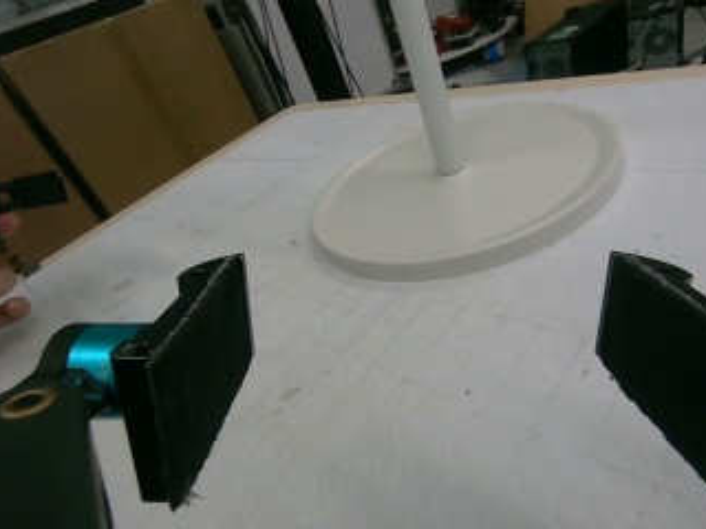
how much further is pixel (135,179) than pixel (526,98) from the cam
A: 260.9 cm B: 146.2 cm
B

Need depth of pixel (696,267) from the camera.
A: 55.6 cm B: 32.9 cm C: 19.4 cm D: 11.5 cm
C

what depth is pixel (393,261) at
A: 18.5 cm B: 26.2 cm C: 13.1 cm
B

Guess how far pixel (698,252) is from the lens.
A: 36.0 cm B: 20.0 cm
B

